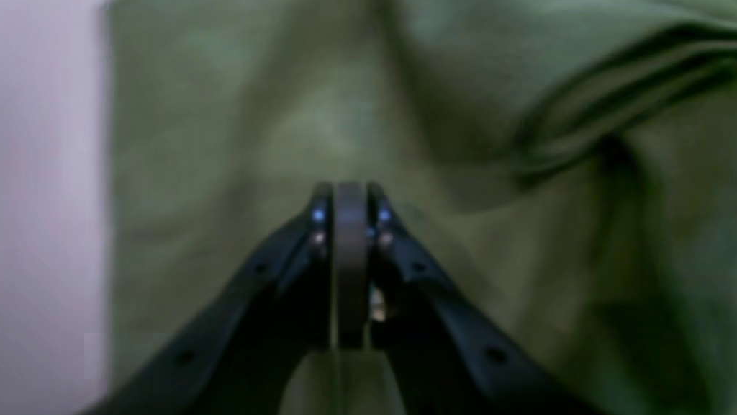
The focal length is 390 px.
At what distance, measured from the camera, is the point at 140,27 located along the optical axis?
0.516 feet

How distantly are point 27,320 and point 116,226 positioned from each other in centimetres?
5.7

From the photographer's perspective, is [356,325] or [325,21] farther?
[325,21]

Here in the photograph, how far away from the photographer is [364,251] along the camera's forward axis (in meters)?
0.097

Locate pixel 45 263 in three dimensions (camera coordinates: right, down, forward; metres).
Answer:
(-0.132, 0.023, 0.150)

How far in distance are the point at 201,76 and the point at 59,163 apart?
0.070m

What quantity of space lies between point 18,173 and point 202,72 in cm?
9.2

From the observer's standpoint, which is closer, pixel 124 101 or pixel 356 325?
pixel 356 325

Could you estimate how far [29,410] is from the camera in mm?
143

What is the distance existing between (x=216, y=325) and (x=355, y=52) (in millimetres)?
126

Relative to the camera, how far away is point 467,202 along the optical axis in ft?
0.463

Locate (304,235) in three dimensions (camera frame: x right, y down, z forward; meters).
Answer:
(-0.016, 0.007, 0.095)

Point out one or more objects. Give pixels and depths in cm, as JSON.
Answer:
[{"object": "t-shirt", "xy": [223, 107], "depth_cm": 15.2}]

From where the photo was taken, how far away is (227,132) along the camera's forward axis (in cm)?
15.1

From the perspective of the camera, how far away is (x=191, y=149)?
150 millimetres

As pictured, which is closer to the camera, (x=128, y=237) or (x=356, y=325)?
(x=356, y=325)

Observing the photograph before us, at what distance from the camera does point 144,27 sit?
15.7 cm

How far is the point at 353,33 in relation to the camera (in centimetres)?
15.9
